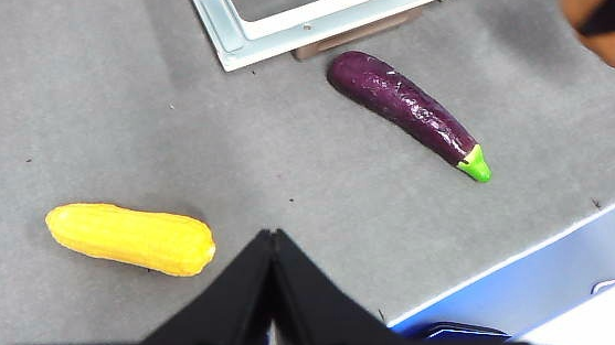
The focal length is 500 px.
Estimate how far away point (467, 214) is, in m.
0.434
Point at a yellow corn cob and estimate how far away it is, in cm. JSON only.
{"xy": [130, 238], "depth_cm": 37.4}
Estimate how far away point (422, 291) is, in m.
0.406
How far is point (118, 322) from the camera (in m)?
0.392
